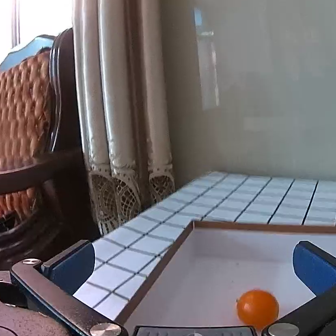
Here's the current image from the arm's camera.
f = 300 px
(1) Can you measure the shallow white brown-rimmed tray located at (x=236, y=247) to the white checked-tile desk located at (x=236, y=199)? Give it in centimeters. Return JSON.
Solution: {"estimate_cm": 20.1}
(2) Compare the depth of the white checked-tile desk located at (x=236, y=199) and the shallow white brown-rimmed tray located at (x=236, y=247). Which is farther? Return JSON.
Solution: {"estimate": "white checked-tile desk"}
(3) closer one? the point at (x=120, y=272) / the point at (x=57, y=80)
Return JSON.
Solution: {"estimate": "point at (x=120, y=272)"}
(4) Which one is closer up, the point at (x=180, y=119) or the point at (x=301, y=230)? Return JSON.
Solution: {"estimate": "point at (x=301, y=230)"}
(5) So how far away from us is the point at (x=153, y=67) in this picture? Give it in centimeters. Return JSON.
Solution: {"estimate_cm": 62.9}
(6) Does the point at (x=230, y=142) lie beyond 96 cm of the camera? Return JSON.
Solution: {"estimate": false}
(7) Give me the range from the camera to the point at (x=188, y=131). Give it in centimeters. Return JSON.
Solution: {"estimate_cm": 70.6}
